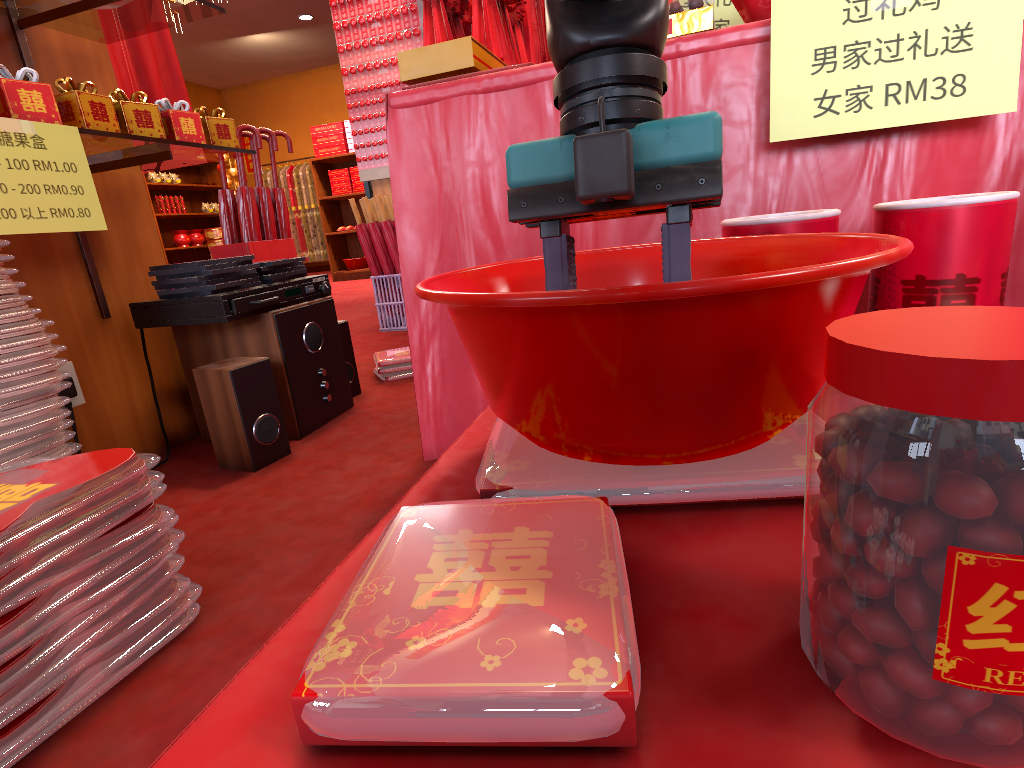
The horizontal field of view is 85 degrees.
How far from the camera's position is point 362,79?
2.56 meters

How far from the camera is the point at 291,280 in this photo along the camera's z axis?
1226mm

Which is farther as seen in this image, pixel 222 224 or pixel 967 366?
pixel 222 224

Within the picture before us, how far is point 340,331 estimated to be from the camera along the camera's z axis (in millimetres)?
1418

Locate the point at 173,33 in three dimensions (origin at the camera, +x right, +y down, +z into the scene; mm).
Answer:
(-3572, -3699, 5928)

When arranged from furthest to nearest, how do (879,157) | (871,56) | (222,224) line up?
(222,224) > (879,157) > (871,56)

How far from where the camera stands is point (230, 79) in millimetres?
7700

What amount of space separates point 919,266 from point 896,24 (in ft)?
1.05

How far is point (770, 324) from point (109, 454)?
67.2 centimetres

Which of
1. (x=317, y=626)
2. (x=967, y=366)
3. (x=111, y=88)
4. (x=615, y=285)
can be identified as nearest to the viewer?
(x=967, y=366)

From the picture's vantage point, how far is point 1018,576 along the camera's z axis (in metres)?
0.17

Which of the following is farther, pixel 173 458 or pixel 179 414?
pixel 179 414

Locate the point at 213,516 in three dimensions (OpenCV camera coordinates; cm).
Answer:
(-47.2, 21.0, 88.9)

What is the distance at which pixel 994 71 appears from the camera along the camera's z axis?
0.61m

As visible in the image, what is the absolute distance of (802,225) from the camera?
1.701 ft

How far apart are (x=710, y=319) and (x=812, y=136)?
20.26 inches

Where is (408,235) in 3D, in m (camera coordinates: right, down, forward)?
(-0.163, -0.234, 0.884)

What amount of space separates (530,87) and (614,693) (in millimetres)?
784

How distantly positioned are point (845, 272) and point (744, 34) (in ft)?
1.88

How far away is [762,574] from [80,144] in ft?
3.13

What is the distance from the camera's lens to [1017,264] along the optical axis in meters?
0.69

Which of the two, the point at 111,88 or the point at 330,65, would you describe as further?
the point at 330,65

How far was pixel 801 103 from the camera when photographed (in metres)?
0.66
